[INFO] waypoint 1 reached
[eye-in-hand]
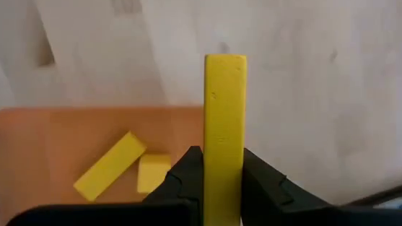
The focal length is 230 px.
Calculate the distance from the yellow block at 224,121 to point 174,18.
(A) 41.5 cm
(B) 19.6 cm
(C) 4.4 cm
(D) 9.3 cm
(B)
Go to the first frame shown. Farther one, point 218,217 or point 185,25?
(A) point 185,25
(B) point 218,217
(A)
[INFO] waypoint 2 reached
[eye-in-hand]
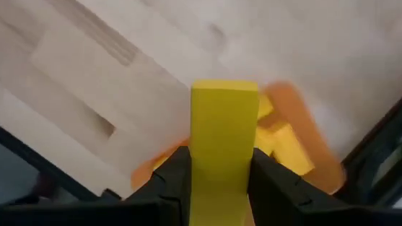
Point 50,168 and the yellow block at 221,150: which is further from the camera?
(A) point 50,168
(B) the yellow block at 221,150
(A)
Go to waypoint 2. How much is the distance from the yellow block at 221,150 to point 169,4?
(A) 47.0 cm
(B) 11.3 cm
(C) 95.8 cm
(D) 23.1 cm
(D)
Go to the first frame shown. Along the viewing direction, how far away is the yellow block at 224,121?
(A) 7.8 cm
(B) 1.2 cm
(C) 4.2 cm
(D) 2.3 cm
(A)
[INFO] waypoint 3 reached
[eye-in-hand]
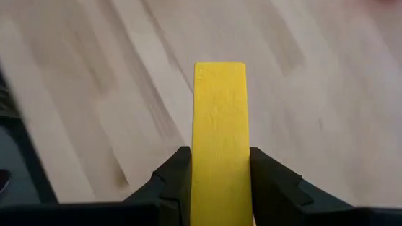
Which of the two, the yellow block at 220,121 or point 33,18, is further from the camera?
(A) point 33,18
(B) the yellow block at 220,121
(A)
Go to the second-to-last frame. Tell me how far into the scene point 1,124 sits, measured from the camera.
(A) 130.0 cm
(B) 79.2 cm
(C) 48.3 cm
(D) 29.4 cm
(D)
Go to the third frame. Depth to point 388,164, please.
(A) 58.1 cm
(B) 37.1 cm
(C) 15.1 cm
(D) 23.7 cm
(B)
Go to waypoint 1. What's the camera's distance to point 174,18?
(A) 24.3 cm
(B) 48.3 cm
(A)
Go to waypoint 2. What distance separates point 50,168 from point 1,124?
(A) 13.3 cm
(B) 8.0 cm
(B)
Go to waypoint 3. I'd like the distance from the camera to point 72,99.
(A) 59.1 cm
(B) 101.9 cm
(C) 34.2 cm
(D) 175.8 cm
(C)
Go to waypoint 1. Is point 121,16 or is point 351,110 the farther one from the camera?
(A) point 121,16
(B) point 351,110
(B)
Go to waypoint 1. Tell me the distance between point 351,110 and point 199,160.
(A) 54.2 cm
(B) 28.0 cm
(B)
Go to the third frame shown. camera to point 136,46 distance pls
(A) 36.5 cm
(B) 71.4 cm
(A)
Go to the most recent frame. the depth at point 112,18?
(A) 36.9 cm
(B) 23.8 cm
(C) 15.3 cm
(A)
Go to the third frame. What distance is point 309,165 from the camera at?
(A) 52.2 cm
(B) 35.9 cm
(B)
